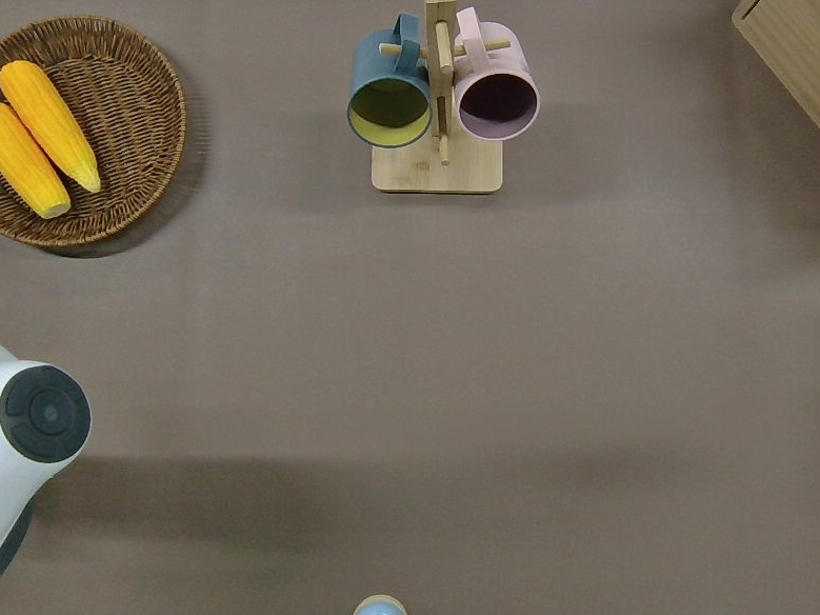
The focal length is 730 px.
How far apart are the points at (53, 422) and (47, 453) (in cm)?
2.1
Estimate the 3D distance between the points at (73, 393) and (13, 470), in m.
0.064
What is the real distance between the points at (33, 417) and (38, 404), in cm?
1.0
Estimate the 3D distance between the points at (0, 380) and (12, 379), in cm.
0.9
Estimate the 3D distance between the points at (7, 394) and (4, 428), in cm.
2.2
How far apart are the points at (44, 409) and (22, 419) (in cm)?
1.7
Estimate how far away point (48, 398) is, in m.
0.507
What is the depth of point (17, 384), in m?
0.492
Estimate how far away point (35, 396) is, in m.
0.499
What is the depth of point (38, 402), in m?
0.499
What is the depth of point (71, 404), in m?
0.520
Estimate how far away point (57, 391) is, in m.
0.515
